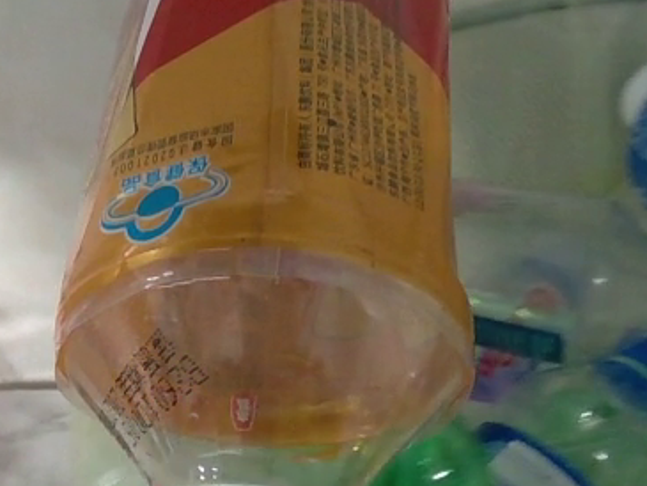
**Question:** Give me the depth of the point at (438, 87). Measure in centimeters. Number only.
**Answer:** 10.9

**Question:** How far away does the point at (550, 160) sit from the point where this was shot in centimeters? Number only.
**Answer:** 32.6

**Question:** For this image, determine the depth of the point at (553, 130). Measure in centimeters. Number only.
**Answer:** 31.9

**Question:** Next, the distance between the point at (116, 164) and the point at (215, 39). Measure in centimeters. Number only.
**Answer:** 2.1

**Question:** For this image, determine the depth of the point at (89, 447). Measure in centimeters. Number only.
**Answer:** 52.7

